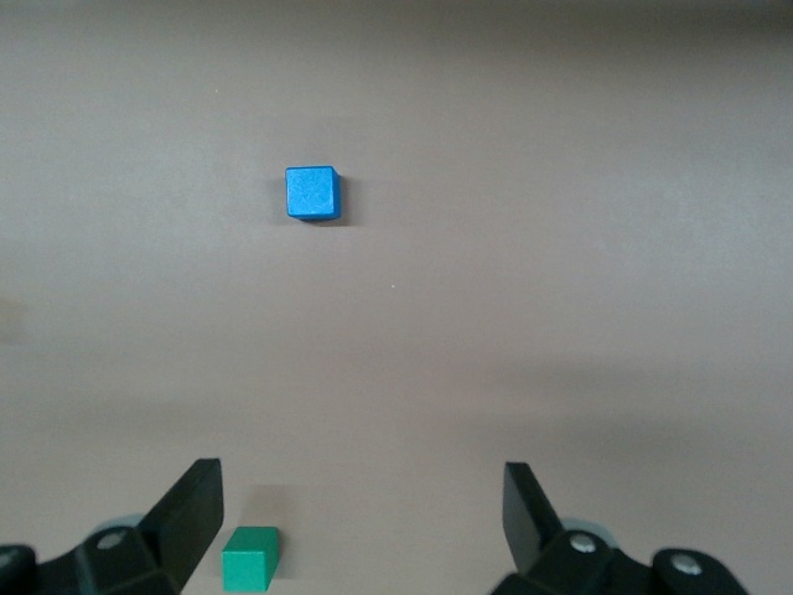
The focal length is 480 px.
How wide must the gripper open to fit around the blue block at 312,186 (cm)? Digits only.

5.4

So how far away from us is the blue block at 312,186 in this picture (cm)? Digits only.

48.6

